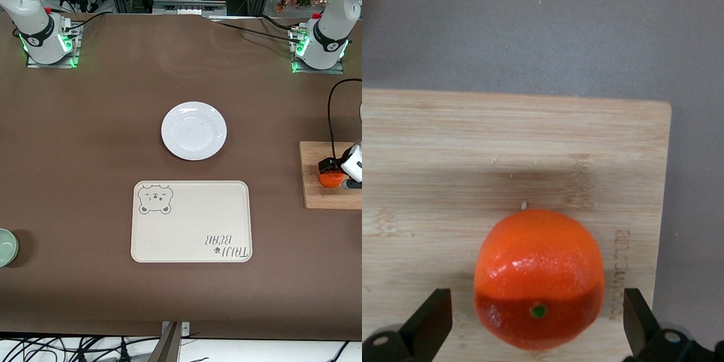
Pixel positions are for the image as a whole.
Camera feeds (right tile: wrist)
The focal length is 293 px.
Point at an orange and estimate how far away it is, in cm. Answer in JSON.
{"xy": [540, 264], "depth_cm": 13.9}
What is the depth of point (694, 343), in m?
0.103
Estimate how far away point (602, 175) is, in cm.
18.7
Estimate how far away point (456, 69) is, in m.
0.184
